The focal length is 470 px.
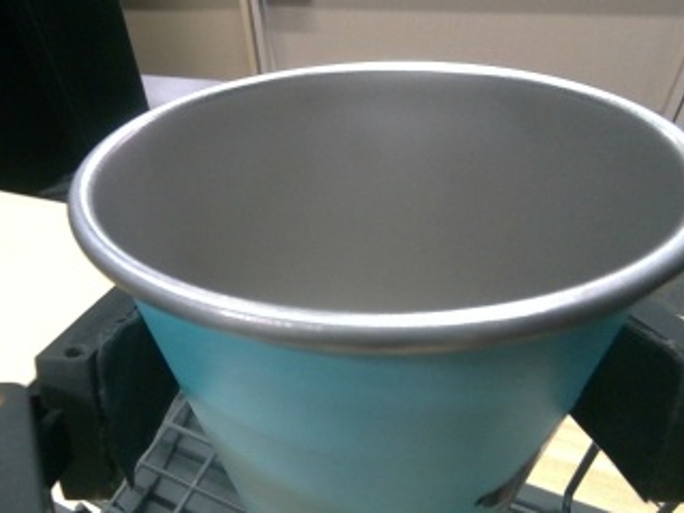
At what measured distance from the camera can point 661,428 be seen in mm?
69

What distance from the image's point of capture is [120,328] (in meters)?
0.069

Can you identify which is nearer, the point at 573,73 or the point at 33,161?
the point at 33,161

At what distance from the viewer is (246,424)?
0.055 m

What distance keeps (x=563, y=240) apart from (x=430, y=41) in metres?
1.408

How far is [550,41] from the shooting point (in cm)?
124.6

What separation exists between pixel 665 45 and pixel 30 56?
1.507m

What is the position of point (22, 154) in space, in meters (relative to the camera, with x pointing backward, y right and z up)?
(-1.057, -0.758, 0.241)

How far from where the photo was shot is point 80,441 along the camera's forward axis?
0.065 meters

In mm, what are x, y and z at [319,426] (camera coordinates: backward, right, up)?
(-49, -2, -18)

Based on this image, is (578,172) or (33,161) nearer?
(578,172)

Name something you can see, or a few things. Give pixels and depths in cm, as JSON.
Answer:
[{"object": "teal metal cup", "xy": [379, 417], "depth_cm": 4.7}]

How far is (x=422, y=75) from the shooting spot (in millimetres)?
92

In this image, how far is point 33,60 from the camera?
1.002 metres

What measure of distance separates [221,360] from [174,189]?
0.045 meters

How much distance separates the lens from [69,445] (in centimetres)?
6.5

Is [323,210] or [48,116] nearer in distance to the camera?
[323,210]

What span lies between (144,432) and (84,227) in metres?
0.041
